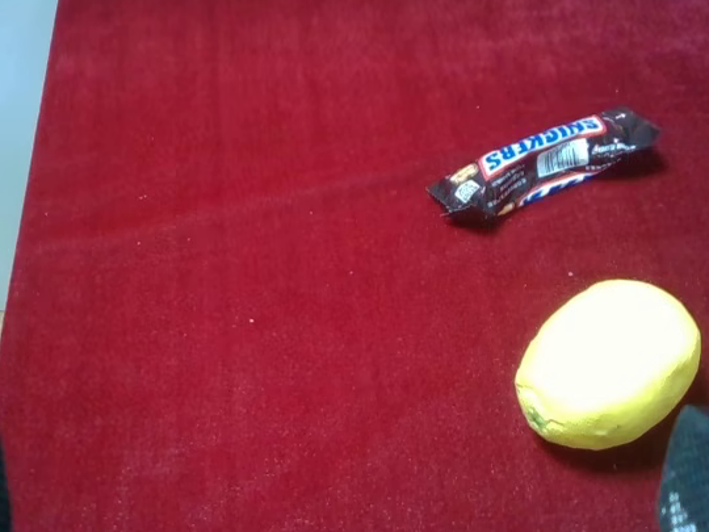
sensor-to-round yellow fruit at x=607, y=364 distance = 0.32 metres
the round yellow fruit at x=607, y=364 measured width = 0.08 metres
